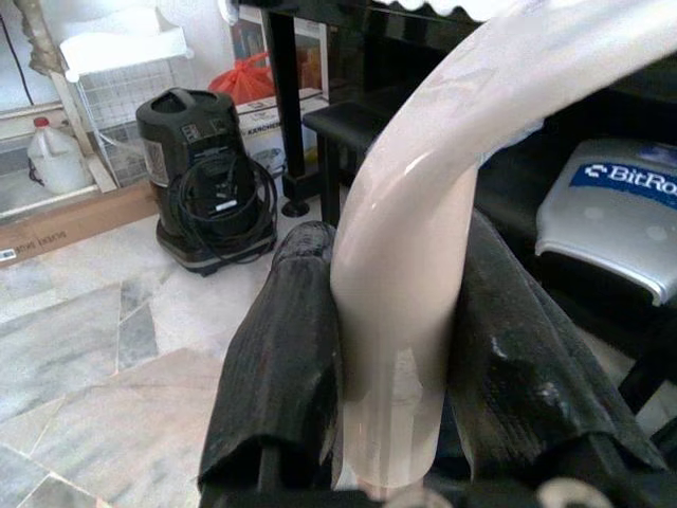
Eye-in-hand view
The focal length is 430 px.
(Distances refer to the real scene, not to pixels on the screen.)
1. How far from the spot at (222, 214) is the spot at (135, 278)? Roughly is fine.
They're about 31 cm apart.
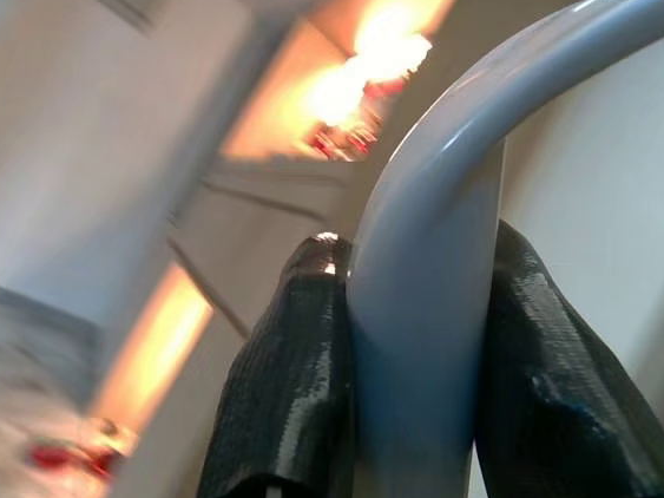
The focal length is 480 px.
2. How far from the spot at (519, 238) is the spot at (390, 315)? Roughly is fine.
They're about 3 cm apart.
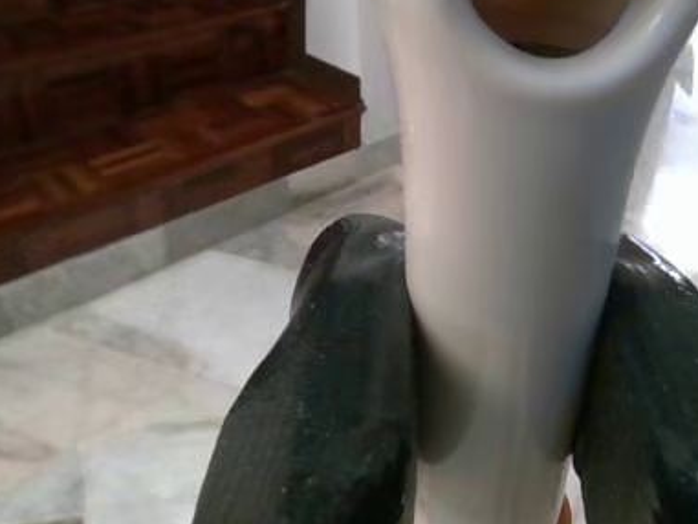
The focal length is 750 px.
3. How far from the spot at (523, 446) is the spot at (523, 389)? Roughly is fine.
They're about 1 cm apart.
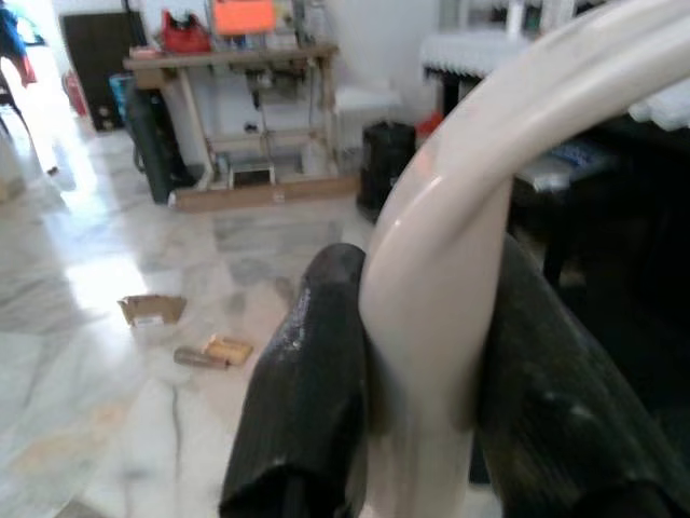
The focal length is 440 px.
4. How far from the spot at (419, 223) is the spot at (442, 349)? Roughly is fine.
They're about 2 cm apart.
